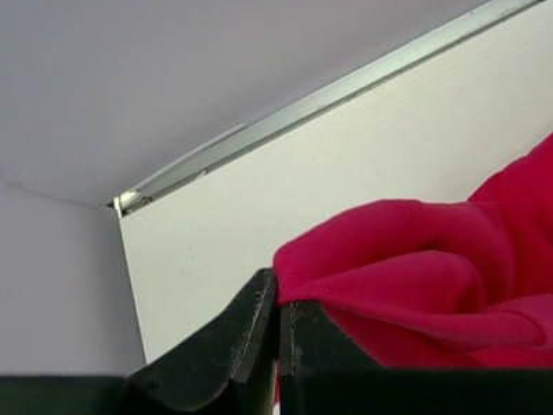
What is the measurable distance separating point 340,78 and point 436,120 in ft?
0.372

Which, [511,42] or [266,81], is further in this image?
[266,81]

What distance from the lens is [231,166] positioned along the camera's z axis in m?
0.591

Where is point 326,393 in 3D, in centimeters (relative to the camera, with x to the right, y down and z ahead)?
(0.3, 1.2, 3.4)

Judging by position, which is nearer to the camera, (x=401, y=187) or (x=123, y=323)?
(x=401, y=187)

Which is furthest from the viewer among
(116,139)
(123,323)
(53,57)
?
(123,323)

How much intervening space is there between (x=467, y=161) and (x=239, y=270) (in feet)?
0.810

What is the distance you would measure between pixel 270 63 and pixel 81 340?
13.77 inches

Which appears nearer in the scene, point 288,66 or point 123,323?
point 288,66

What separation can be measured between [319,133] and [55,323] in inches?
13.07

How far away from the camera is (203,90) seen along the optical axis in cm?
51.5

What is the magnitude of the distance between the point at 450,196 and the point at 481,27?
15.9 cm

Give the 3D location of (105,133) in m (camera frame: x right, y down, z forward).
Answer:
(-0.166, -0.072, 0.542)

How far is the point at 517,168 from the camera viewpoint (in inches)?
15.92

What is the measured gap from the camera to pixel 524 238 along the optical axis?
0.379m

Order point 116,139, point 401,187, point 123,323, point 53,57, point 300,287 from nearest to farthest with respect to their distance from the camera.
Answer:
point 300,287
point 53,57
point 401,187
point 116,139
point 123,323

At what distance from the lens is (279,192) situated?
554mm

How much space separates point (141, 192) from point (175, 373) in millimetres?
597

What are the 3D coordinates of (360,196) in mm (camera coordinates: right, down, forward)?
(79, -10, 509)

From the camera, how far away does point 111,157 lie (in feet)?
1.919

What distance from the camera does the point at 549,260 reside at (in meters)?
0.373

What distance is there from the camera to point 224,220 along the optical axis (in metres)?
0.582

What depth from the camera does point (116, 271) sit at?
656 mm
